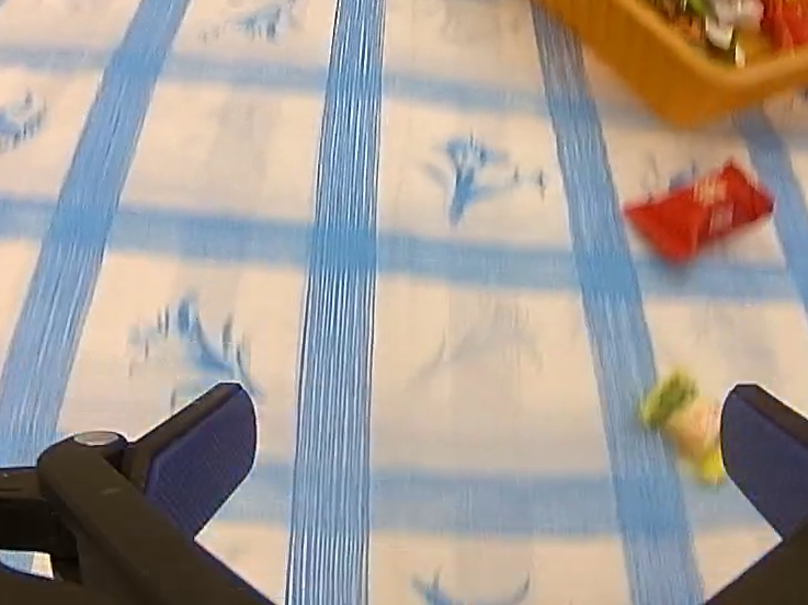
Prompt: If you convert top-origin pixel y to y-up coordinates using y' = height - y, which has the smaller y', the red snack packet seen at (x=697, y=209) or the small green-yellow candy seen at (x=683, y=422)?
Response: The small green-yellow candy

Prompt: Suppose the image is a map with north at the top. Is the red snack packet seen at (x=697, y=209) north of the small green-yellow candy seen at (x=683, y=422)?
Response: Yes

